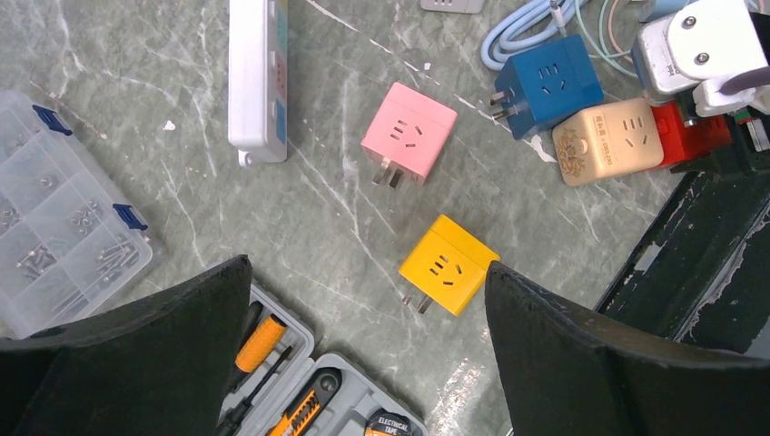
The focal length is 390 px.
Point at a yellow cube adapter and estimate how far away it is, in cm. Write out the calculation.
Position in the image: (448, 262)
Opposite edges: (414, 250), (473, 294)
Span in pixels = √((473 − 414)² + (294 − 250)²) = 74 px
Physical span ≈ 5.8 cm
Distance = focal length × physical span ÷ span in pixels = 390 × 5.8 ÷ 74 = 30.6 cm
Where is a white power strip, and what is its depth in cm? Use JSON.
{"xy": [258, 74], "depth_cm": 30.1}
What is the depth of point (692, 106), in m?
0.218
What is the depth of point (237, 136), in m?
0.300
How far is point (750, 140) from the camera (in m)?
0.228
